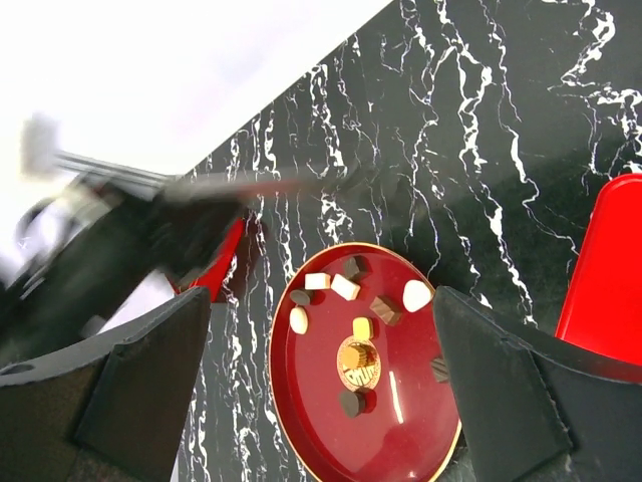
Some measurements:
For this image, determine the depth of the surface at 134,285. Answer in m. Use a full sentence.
The surface at 134,285 appears at a camera distance of 0.29 m.
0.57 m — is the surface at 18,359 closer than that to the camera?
yes
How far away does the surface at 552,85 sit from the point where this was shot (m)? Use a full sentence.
The image puts the surface at 552,85 at a depth of 0.38 m.
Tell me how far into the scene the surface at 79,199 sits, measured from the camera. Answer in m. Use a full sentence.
The depth of the surface at 79,199 is 0.25 m.
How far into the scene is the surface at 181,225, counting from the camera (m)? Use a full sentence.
The distance between the camera and the surface at 181,225 comes out to 0.30 m.
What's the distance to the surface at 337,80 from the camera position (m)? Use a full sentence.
From the lens, the surface at 337,80 is about 0.59 m away.
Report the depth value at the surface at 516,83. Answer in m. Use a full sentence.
The z-distance from the camera to the surface at 516,83 is 0.40 m.
